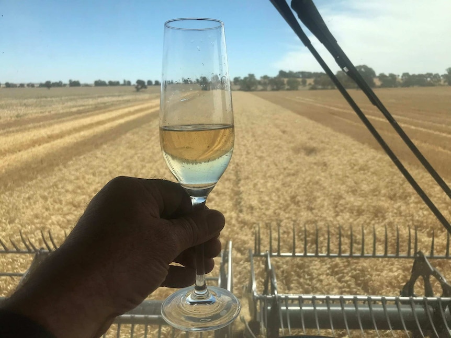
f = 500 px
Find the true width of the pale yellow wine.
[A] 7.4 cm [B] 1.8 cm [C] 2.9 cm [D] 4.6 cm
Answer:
[D]
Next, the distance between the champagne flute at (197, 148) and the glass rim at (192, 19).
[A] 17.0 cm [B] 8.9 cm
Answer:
[B]
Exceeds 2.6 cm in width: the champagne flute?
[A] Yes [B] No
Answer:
[A]
